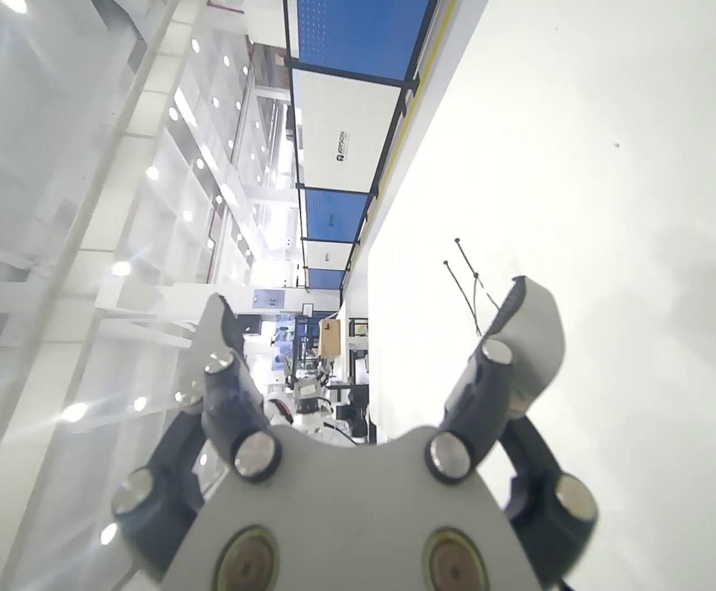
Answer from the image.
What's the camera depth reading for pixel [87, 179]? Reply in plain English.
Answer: It's roughly 3.89 meters from the lens.
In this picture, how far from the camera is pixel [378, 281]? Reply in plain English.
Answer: I'd estimate 0.79 meters.
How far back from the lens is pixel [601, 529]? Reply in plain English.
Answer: Approximately 0.17 meters.
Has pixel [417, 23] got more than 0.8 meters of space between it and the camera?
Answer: yes
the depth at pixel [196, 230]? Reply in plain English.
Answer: About 6.25 meters.
